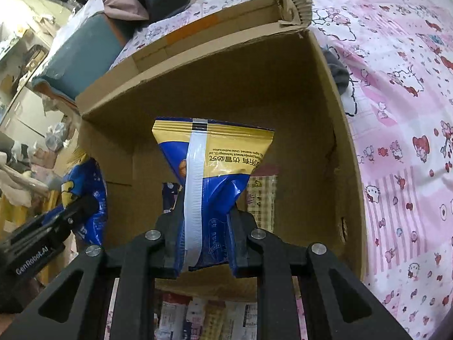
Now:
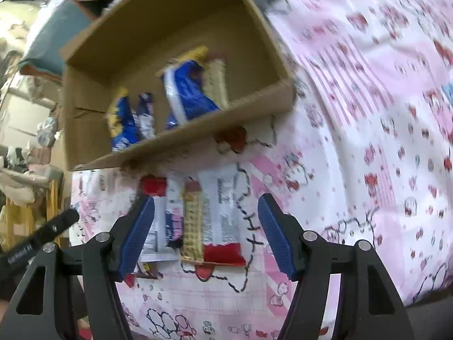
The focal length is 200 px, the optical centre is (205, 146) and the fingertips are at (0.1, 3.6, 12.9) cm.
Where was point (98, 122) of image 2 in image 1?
[116, 197]
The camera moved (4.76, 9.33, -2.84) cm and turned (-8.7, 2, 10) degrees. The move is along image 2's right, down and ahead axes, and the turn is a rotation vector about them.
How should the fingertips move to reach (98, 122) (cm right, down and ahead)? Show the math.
Same point in image 1: (116, 197)
Lens distortion: too large to triangulate
Depth ≈ 29.2 cm
Right of the camera ≈ -17.5 cm
Down from the camera ≈ -3.9 cm
From the fingertips = (right, down, depth) - fingertips = (-17.5, -3.9, 29.2) - (0.1, 3.6, 12.9) = (-17.6, -7.5, 16.3) cm
Between the fingers? no
